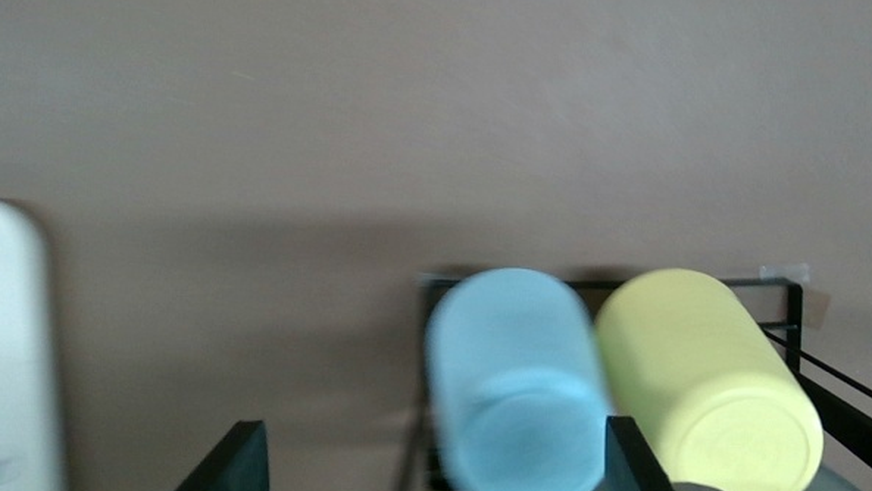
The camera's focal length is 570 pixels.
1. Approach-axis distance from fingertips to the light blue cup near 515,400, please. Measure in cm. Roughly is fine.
3 centimetres
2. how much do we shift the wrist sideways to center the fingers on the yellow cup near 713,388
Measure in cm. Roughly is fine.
Right: 9 centimetres
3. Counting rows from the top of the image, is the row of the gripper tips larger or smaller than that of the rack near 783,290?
Larger
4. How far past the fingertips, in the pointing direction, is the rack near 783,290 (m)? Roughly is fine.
0.19 metres
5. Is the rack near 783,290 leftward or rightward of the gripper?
Right
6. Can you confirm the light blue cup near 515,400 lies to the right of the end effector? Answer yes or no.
Yes
